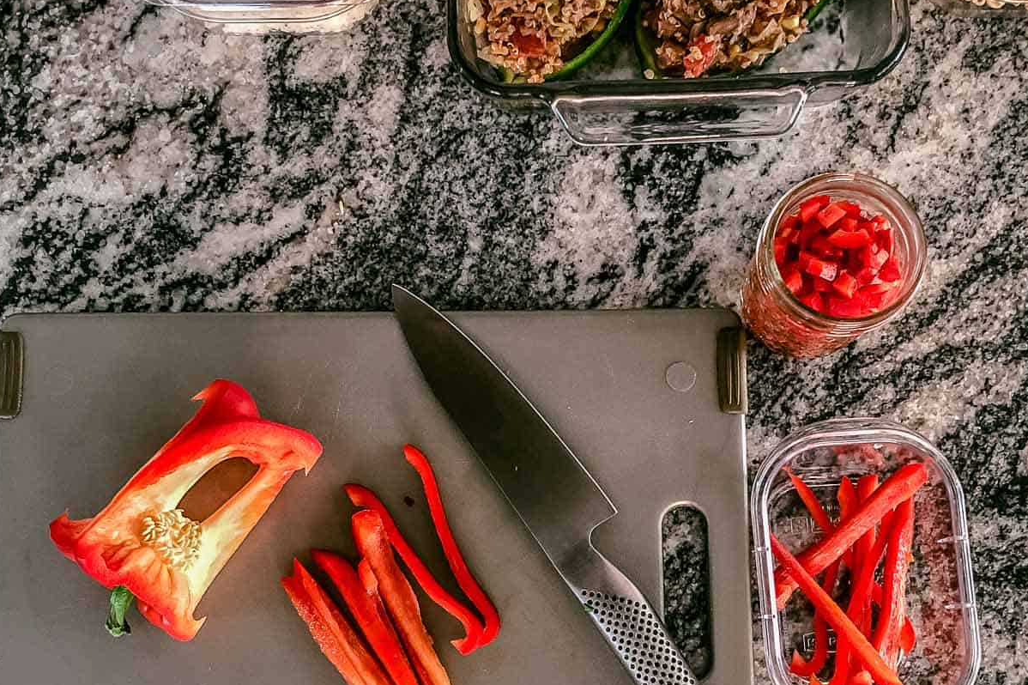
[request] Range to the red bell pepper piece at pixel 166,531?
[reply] Depth: 79.3 centimetres.
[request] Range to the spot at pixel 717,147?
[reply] Depth: 86.5 centimetres.
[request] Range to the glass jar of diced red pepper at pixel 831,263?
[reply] Depth: 78.0 centimetres.
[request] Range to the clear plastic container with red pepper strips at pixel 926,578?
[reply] Depth: 83.4 centimetres.
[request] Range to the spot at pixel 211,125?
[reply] Depth: 87.8 centimetres.
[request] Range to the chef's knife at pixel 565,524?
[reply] Depth: 82.3 centimetres.
